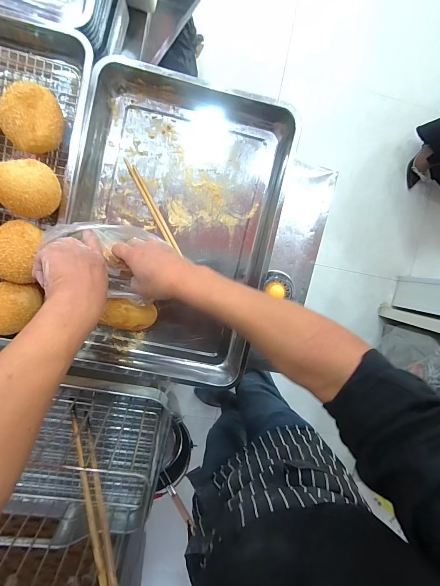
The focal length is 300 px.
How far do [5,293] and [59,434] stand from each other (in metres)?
0.268

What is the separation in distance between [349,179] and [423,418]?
137.1 cm

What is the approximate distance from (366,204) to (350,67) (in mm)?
609

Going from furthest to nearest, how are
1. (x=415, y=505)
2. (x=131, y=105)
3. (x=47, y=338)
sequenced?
(x=131, y=105)
(x=47, y=338)
(x=415, y=505)

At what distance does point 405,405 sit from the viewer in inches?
9.85

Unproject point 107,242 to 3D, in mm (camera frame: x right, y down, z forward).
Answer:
(-177, -79, 469)

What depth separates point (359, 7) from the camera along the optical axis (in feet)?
4.372

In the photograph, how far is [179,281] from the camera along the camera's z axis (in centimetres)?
39.4

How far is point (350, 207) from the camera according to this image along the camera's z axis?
138.6 cm

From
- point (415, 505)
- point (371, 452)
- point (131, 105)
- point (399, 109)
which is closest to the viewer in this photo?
point (415, 505)

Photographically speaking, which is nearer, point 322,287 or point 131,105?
point 131,105

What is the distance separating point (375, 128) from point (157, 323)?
1.386 meters

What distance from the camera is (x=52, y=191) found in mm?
432

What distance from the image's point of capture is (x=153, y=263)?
1.335 feet

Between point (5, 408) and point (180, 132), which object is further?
point (180, 132)

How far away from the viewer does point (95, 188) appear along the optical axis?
50.8 centimetres

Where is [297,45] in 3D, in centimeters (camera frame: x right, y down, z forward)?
(35.6, -114.3, 138.1)

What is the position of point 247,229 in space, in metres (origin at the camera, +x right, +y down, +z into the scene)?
(0.049, -0.114, 0.538)

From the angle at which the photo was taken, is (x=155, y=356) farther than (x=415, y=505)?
Yes

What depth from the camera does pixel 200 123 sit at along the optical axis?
51.3 cm

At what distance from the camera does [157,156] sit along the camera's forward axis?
516 mm

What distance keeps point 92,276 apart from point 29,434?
0.180m

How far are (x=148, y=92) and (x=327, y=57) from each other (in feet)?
4.238
